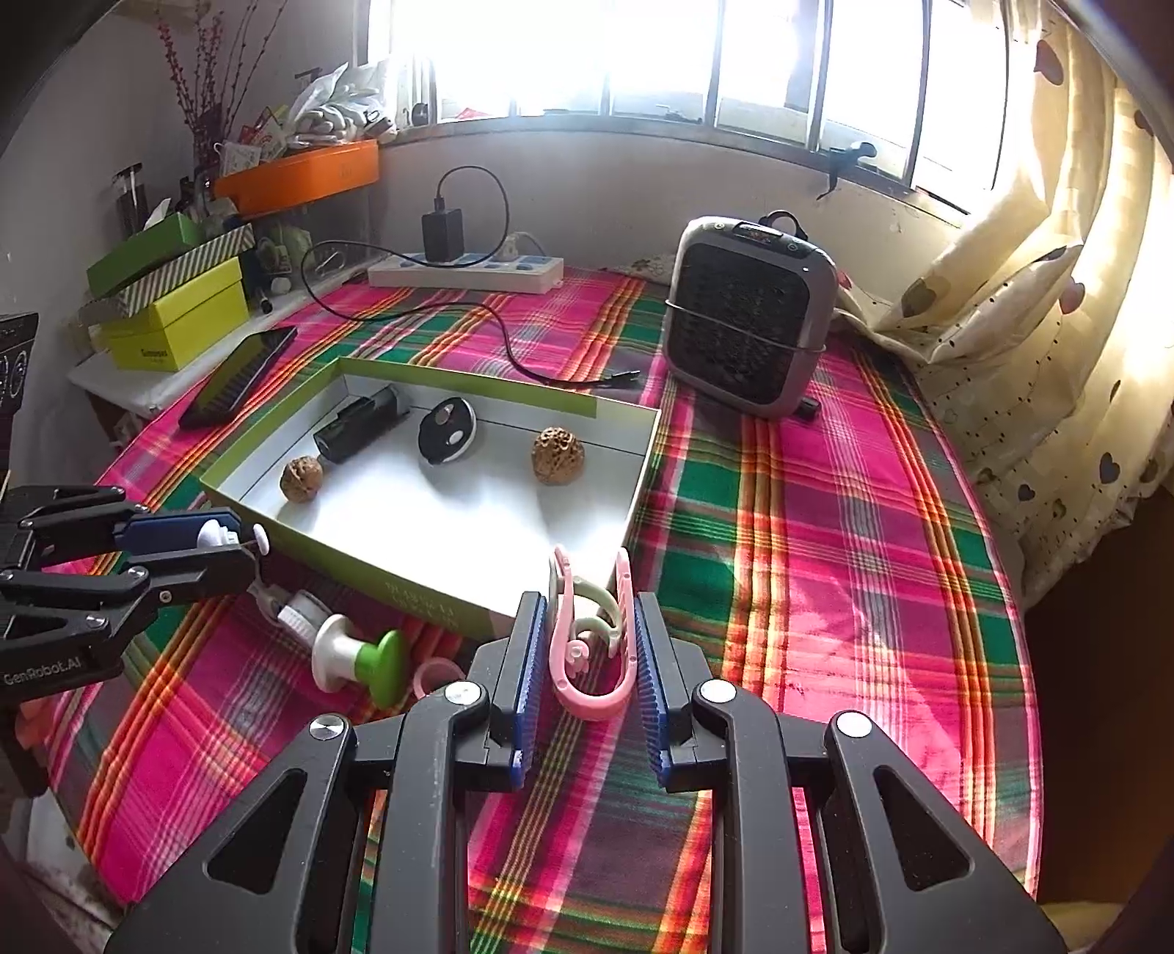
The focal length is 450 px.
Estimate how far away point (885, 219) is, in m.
0.409
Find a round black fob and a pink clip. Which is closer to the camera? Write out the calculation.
Round black fob: at (446, 430), depth: about 25.9 cm
Pink clip: at (588, 646), depth: about 10.8 cm
Comparison: 10.8 < 25.9
Closer to the camera: pink clip
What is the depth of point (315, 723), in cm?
6.4
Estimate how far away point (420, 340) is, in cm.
38.3
